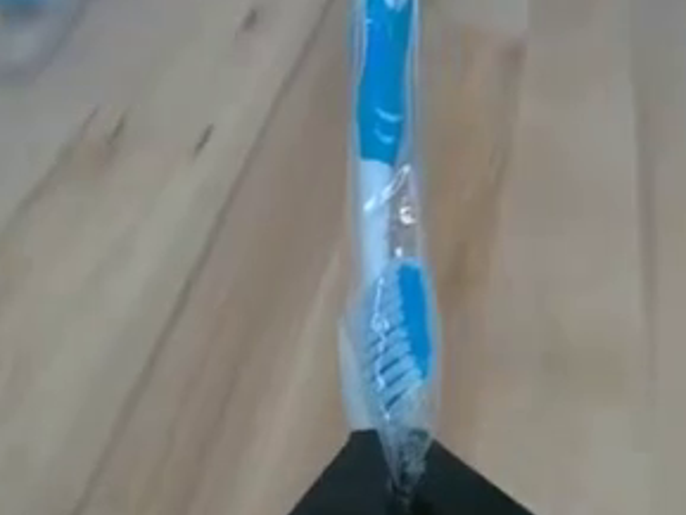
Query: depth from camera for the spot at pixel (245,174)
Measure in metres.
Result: 0.236 m
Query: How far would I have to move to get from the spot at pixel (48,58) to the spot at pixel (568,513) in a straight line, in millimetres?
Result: 219 mm
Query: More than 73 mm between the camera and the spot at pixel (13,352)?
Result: Yep
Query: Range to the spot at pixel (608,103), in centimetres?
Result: 28.7 cm
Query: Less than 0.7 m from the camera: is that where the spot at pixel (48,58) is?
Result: Yep
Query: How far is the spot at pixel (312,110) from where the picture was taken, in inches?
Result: 10.3 in
